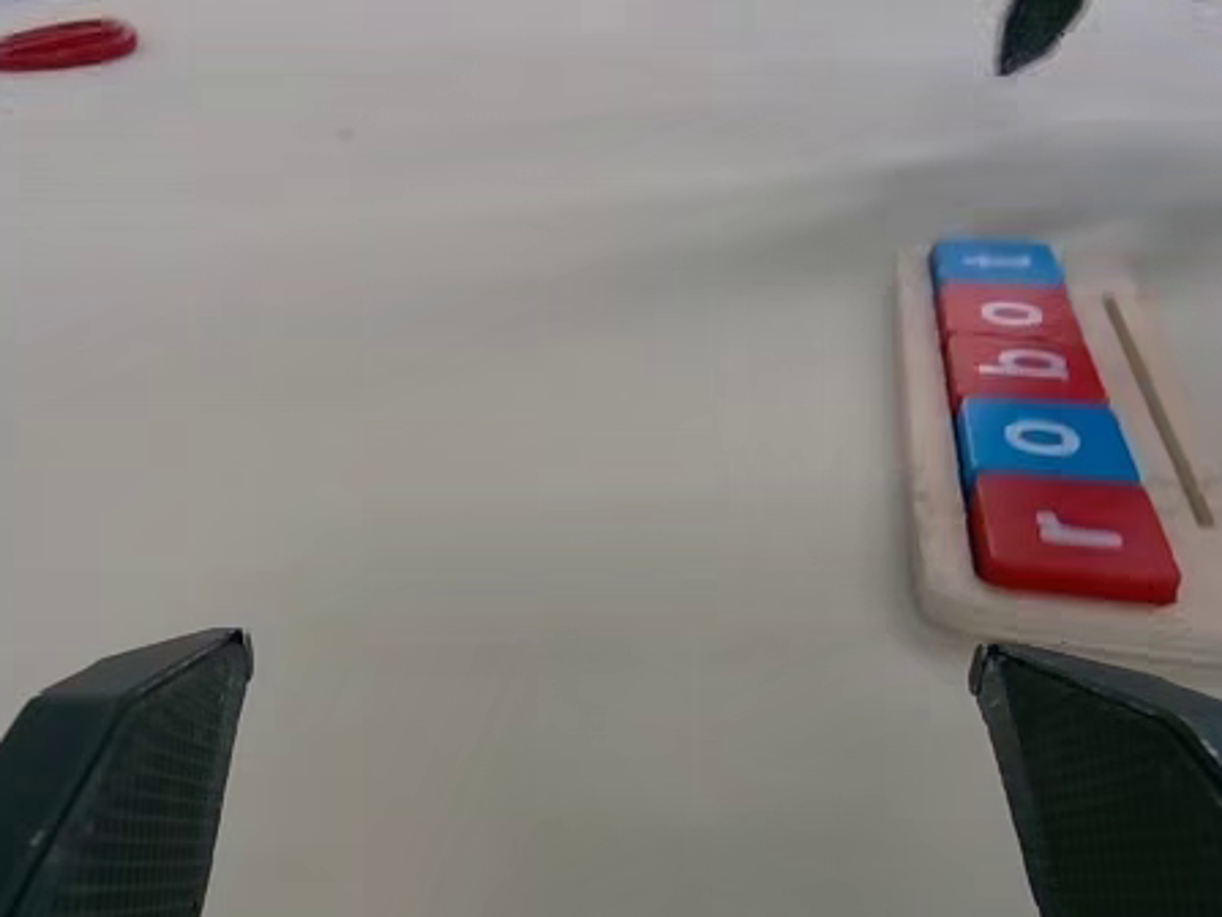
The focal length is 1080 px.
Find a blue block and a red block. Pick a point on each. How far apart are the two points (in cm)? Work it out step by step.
Blue block: pixel (1043, 438), depth: about 23.3 cm
Red block: pixel (1048, 533), depth: about 20.9 cm
Difference across the image: about 2.5 cm
Depth difference = 23.3 - 20.9 = 2.4 cm
Distance = sqrt(difference across the image^2 + depth difference^2) = sqrt(2.5^2 + 2.4^2) = 3.5 cm
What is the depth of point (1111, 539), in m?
0.207
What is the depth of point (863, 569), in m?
0.222
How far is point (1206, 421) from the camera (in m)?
0.254
